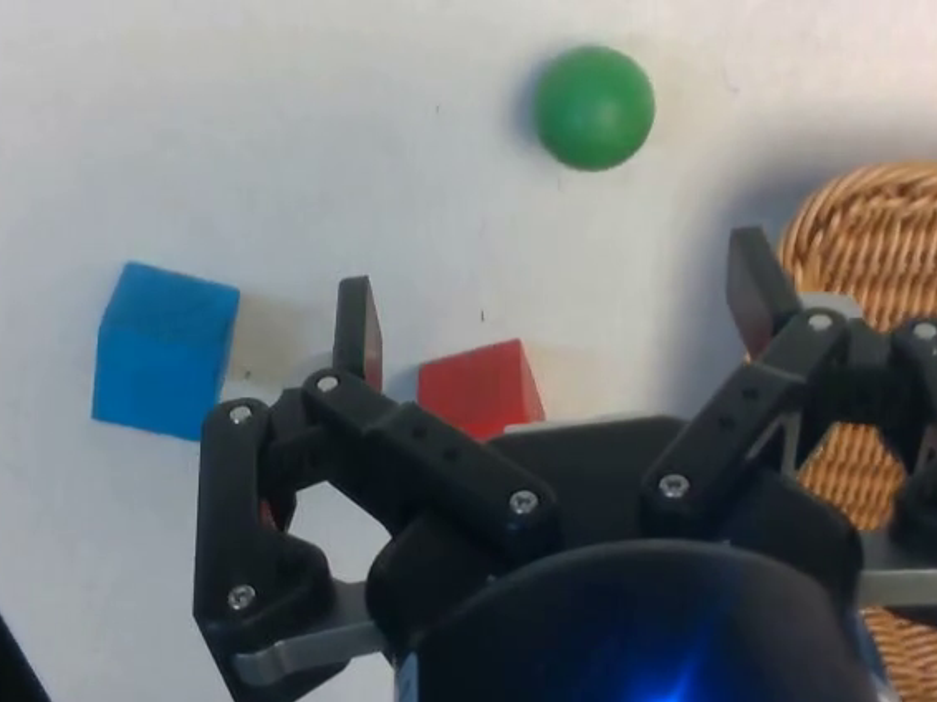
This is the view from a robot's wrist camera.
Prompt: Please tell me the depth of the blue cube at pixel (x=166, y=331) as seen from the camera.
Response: 40.7 centimeters

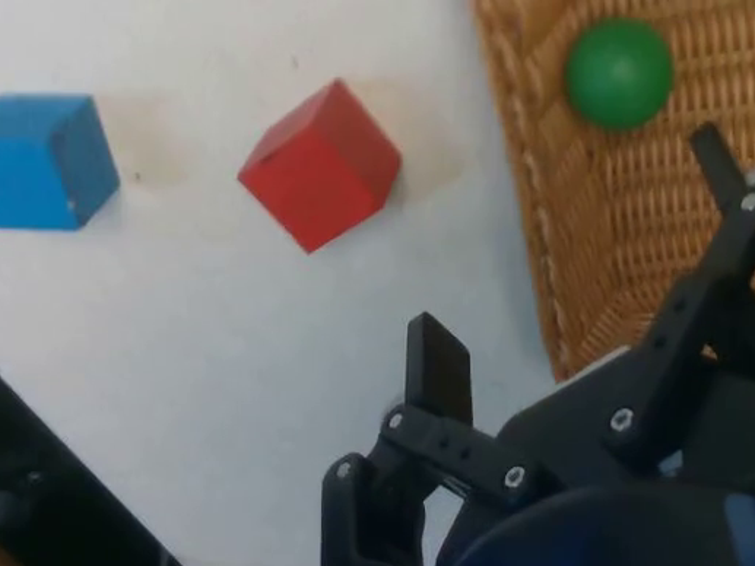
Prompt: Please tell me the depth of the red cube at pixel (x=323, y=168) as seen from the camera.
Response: 39.3 centimeters

